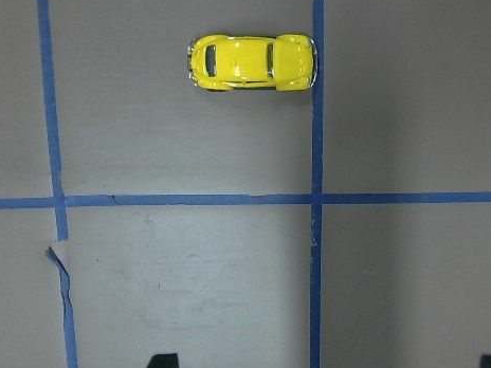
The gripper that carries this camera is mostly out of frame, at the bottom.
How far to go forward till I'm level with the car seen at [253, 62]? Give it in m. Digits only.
0.269
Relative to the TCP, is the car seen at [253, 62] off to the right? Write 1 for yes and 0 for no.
0
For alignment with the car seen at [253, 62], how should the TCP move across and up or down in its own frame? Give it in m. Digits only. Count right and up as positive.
[-0.041, 0.137]
